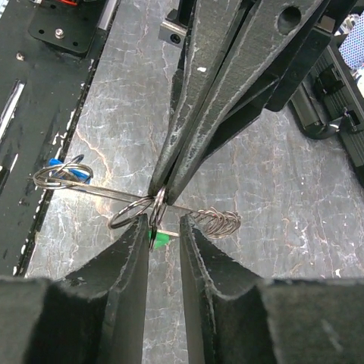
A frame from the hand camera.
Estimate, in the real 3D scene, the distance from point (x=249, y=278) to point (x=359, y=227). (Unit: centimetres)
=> 42.1cm
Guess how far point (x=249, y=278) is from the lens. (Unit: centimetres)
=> 8.0cm
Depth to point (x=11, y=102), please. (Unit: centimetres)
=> 34.3cm
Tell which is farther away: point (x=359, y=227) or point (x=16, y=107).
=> Point (x=359, y=227)
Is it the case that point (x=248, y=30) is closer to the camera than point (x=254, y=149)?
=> Yes
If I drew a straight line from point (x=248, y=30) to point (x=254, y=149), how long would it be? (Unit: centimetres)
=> 31.5cm
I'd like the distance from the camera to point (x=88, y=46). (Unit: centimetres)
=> 38.7cm
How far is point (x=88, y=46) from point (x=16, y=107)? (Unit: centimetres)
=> 11.4cm
